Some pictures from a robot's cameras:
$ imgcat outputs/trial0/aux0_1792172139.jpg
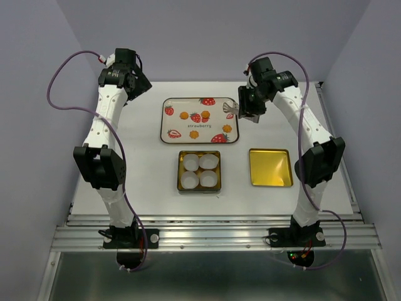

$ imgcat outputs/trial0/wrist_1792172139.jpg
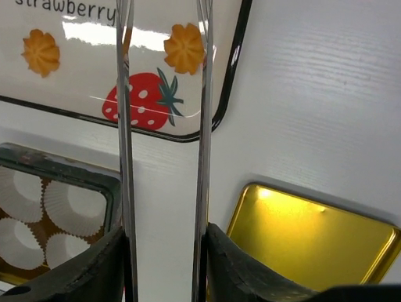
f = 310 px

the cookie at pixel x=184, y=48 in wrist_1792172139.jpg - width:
37 millimeters.
